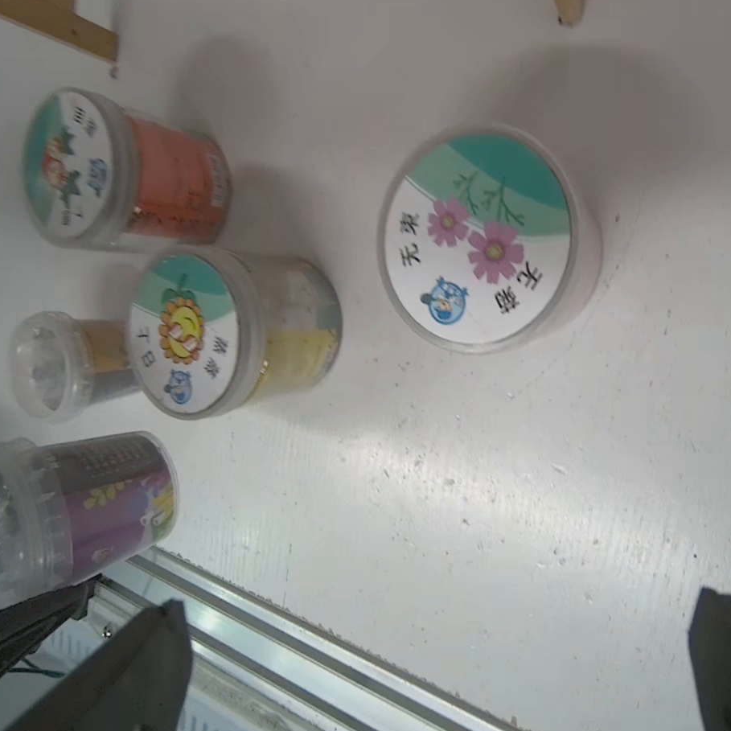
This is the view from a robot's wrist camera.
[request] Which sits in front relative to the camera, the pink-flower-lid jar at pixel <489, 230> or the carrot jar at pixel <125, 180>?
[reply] the pink-flower-lid jar
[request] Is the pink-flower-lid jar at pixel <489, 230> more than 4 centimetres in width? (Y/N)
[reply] Y
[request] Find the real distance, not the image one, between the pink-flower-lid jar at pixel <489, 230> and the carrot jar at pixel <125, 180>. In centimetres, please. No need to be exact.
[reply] roughly 21 centimetres
